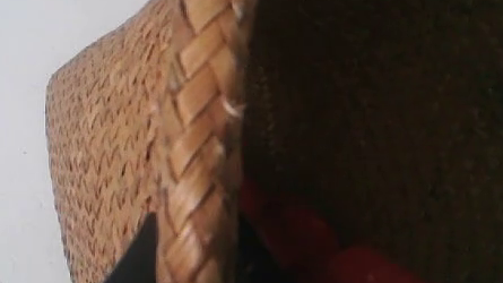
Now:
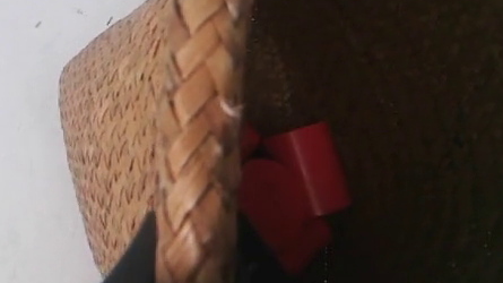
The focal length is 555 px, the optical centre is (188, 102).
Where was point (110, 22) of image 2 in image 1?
hidden
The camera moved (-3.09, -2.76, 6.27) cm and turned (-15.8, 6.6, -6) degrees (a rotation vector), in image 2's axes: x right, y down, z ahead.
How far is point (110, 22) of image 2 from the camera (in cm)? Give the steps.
Same point in image 1: hidden, so can't triangulate
Depth by eye: about 41.6 cm
